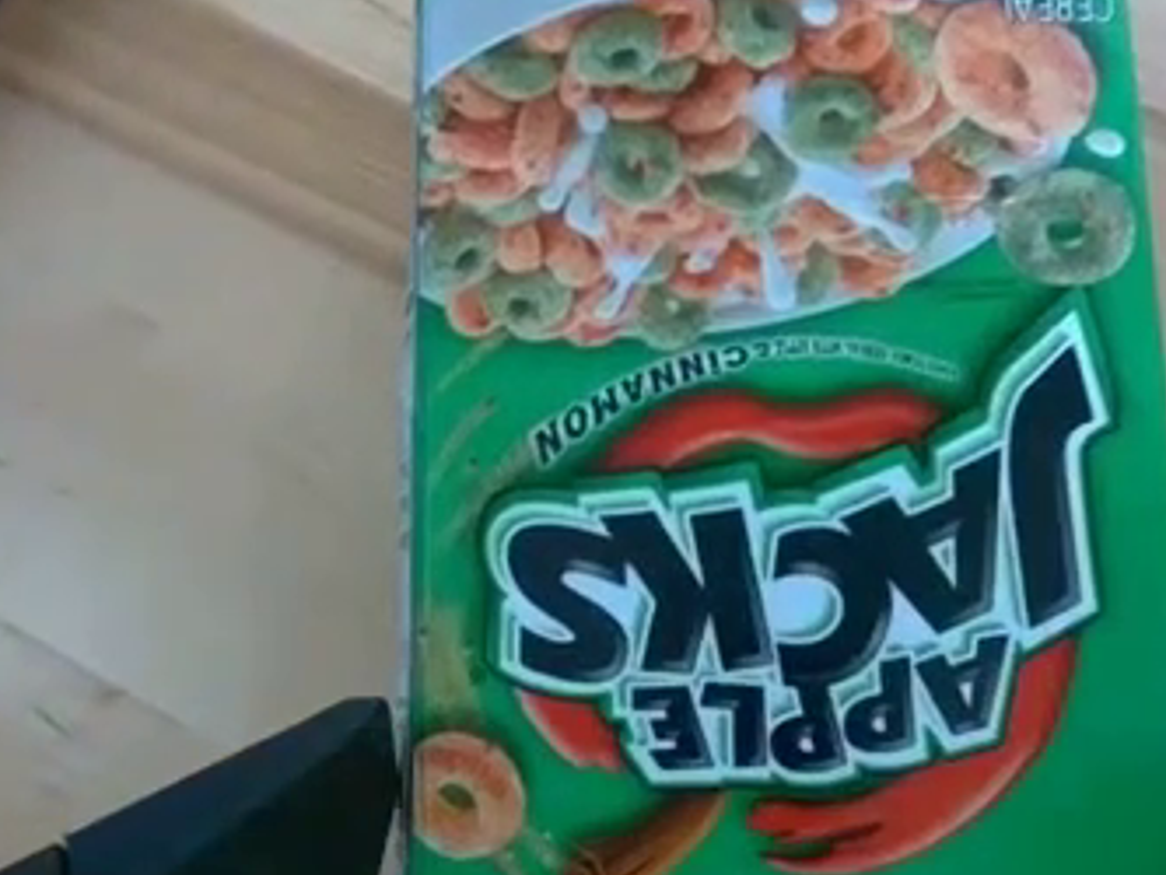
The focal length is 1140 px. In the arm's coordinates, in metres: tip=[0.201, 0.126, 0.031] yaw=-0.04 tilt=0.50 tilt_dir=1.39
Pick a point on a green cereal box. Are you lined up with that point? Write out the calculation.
Green cereal box: pixel (810, 873)
Going straight down, the gripper lands at: (804, 750)
Error right in the image: about 0.000 m
Error up in the image: about -0.011 m
Image right, in the arm's axes = (cos(yaw), sin(yaw)) = (cos(-0.04), sin(-0.04)) = (0.999, -0.040)
Image up, in the arm's axes = (-sin(yaw), cos(yaw)) = (0.040, 0.999)
Move = error right * image right + error up * image up = 0.000 * (0.999, -0.040) + (-0.011) * (0.040, 0.999) = (0.000, -0.011) m
Target = tip + move = (0.201, 0.126) + (0.000, -0.011) = (0.201, 0.115) m
Distance to move = sqrt(0.000^2 + (-0.011)^2) = 0.011 m
Lined up (within 0.02 m)? 0.011 < 0.02, so yes
